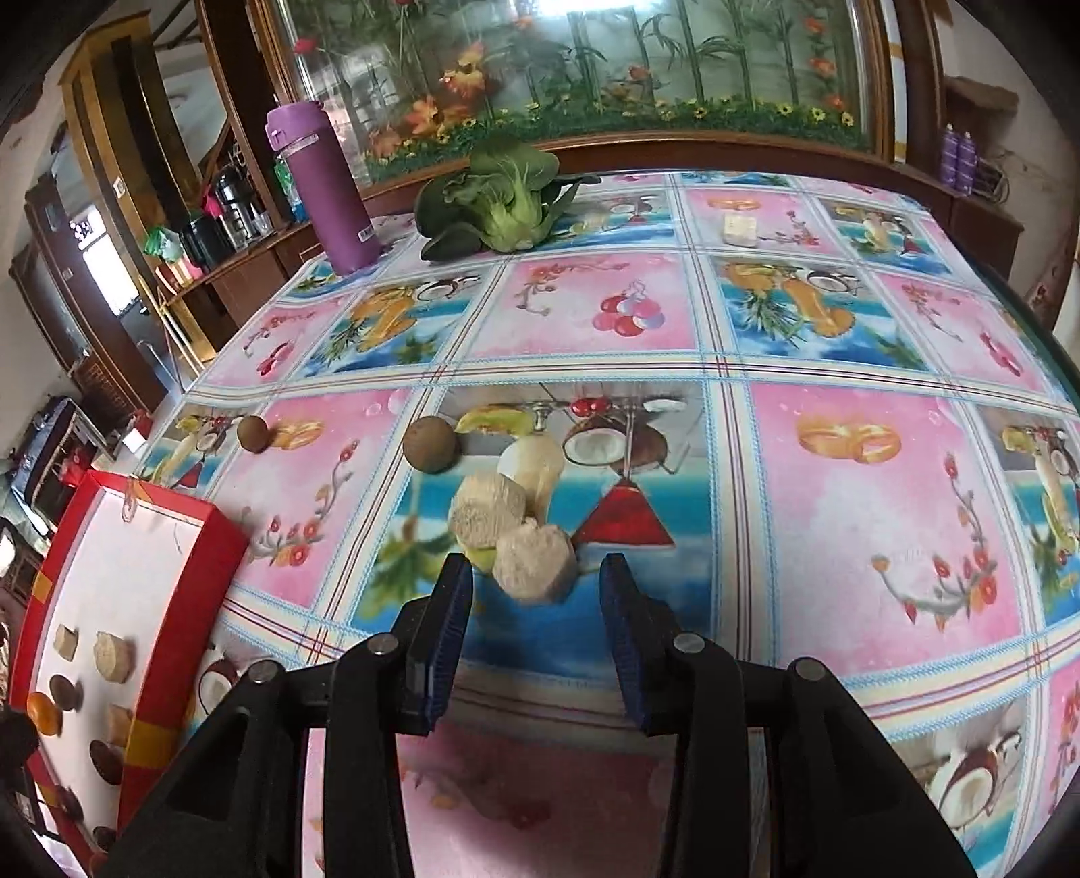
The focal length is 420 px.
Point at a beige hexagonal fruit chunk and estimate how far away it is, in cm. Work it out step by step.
Position in the image: (534, 559)
Opposite edges: (495, 556), (577, 567)
Size in the image = sqrt((577 - 495)**2 + (567 - 556)**2) = 83 px
Actual size ~ 2.5 cm
Depth = focal length * actual size / size in the image = 420 * 2.5 / 83 = 12.7 cm
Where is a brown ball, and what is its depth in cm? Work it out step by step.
Position in the image: (429, 443)
Opposite edges: (410, 424), (450, 465)
Size in the image = sqrt((450 - 410)**2 + (465 - 424)**2) = 57 px
Actual size ~ 2.4 cm
Depth = focal length * actual size / size in the image = 420 * 2.4 / 57 = 17.7 cm
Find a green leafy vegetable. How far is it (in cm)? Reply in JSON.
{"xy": [504, 205], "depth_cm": 27.9}
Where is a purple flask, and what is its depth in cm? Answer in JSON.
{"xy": [343, 215], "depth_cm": 35.7}
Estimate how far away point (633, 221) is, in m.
0.32
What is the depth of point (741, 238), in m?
0.25
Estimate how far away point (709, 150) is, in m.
0.81
